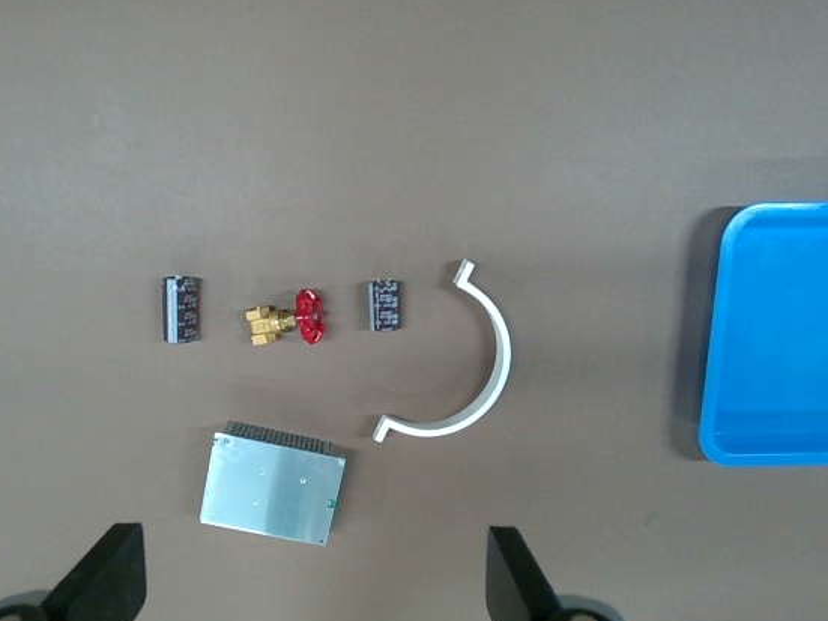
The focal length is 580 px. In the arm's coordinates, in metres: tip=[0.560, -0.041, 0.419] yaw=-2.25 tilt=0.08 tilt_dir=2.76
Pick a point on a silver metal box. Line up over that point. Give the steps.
Silver metal box: at (272, 480)
Spot straight below the gripper: (331, 330)
Gap right in the picture ~ -0.061 m
Gap up in the picture ~ -0.142 m
Picture right, in the arm's axes = (cos(yaw), sin(yaw)) = (cos(-2.25), sin(-2.25)) = (-0.628, -0.778)
Picture up, in the arm's axes = (-sin(yaw), cos(yaw)) = (0.778, -0.628)
Move = gap right * picture right + gap up * picture up = -0.061 * (-0.628, -0.778) + (-0.142) * (0.778, -0.628) = (-0.072, 0.137) m
Target = tip + move = (0.560, -0.041) + (-0.072, 0.137) = (0.488, 0.096) m
Distance to move = sqrt((-0.072)**2 + 0.137**2) = 0.155 m
Lined up to begin with (within 0.02 m)? 0.155 >= 0.02, so no
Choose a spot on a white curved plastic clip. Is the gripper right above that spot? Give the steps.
White curved plastic clip: at (478, 406)
Spot straight below the gripper: (331, 330)
Gap right in the picture ~ 0.144 m
Gap up in the picture ~ -0.077 m
Picture right, in the arm's axes = (cos(yaw), sin(yaw)) = (cos(-2.25), sin(-2.25)) = (-0.628, -0.778)
Picture up, in the arm's axes = (-sin(yaw), cos(yaw)) = (0.778, -0.628)
Move = gap right * picture right + gap up * picture up = 0.144 * (-0.628, -0.778) + (-0.077) * (0.778, -0.628) = (-0.150, -0.064) m
Target = tip + move = (0.560, -0.041) + (-0.150, -0.064) = (0.410, -0.105) m
Distance to move = sqrt((-0.150)**2 + (-0.064)**2) = 0.163 m
Lined up (within 0.02 m)? 0.163 >= 0.02, so no
